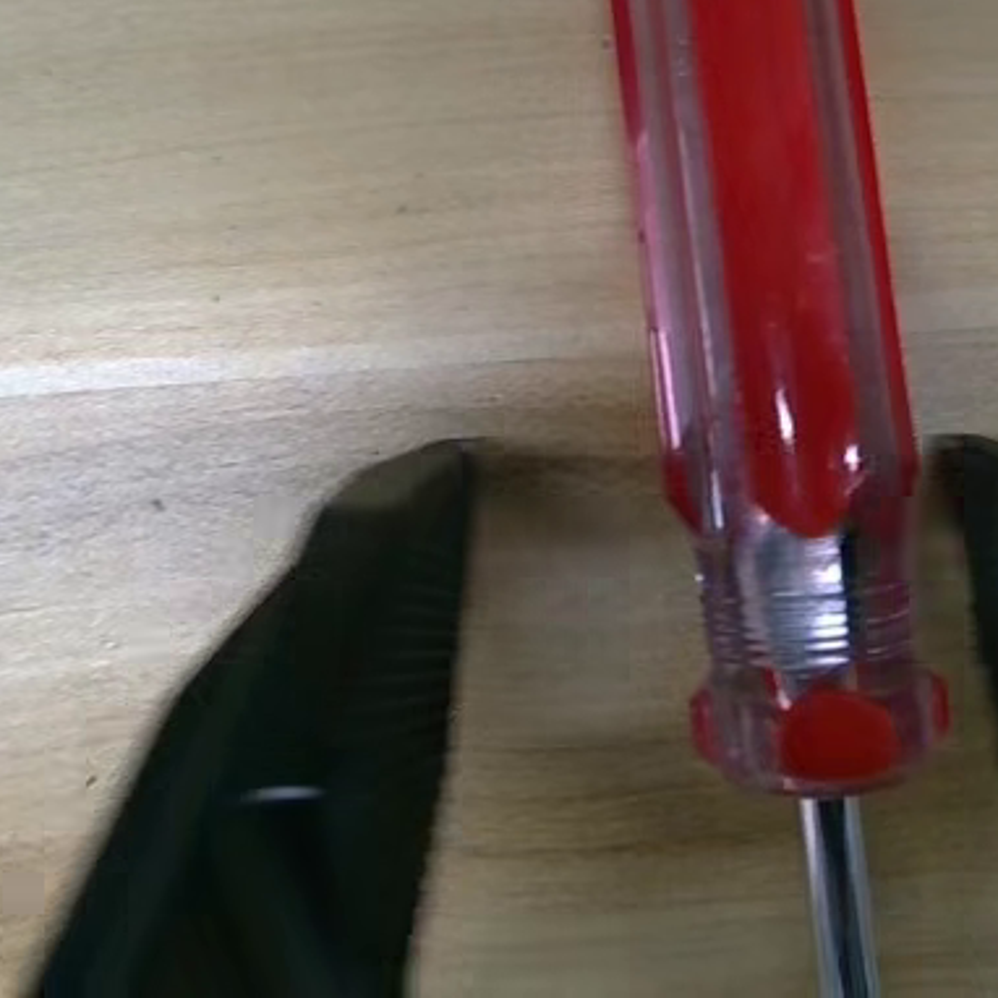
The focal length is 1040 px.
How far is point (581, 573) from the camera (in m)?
0.106
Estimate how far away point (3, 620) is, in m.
0.106
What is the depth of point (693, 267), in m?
0.092
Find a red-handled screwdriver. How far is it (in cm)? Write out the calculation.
Pixel: (766, 273)
Edge pixels: (661, 425), (908, 397)
Size in pixels = sqrt((908 - 661)^2 + (425 - 397)^2) = 249 px
Actual size: about 2.2 cm
Depth = focal length * actual size / size in pixels = 1040 * 2.2 / 249 = 9.2 cm
